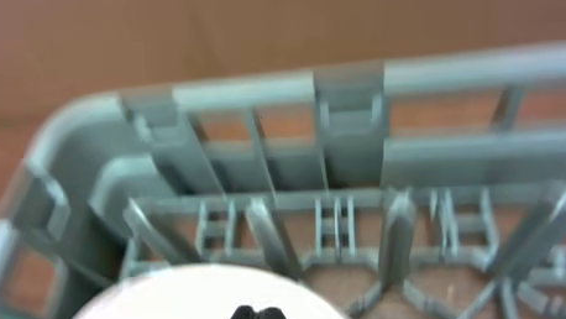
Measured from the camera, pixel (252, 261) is 9 in away.
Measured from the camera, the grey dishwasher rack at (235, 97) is 7 in away.
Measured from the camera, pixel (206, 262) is 9 in away.
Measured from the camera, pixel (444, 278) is 8 in away.
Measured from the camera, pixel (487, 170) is 8 in away.
